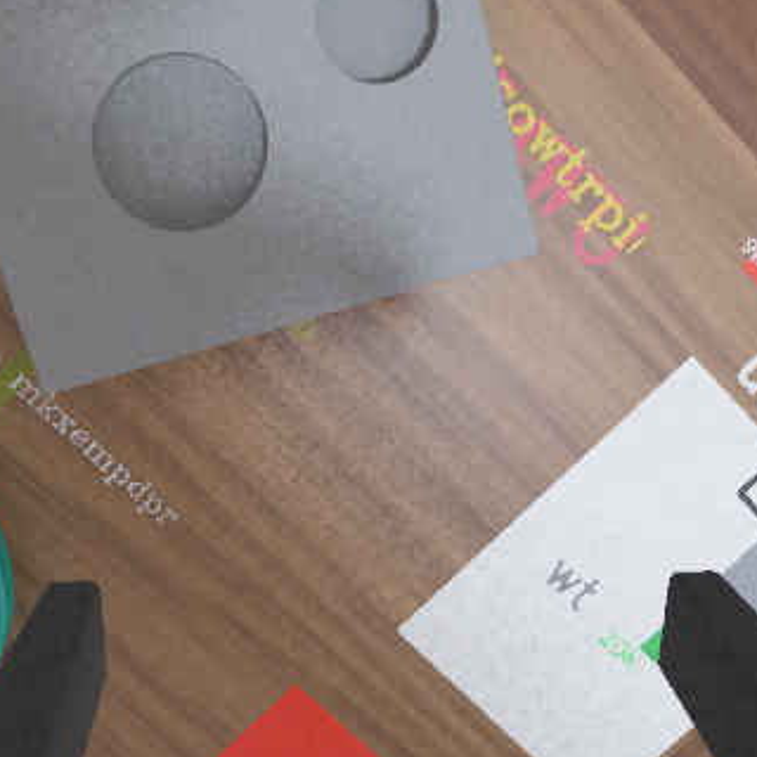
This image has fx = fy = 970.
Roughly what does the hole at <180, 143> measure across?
37 millimetres
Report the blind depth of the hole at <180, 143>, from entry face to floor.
7 millimetres
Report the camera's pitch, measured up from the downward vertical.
13°
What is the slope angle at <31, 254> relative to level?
0°
